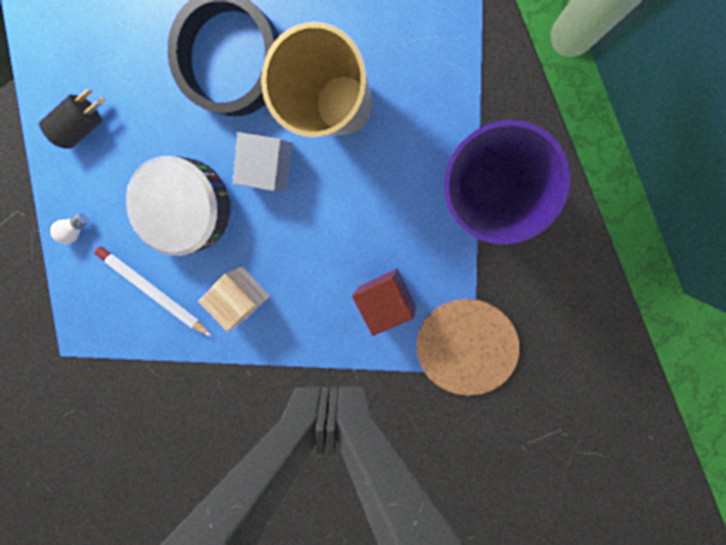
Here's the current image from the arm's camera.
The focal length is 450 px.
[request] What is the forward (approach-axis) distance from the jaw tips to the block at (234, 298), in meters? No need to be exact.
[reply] 0.23
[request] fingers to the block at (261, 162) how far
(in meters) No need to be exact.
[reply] 0.25
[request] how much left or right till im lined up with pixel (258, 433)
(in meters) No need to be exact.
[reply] 0.09 left
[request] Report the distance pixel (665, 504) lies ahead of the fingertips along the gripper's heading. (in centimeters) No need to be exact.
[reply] 19
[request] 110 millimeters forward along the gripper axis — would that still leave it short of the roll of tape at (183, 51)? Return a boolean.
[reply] True
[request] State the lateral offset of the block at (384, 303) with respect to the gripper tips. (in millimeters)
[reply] 33 right
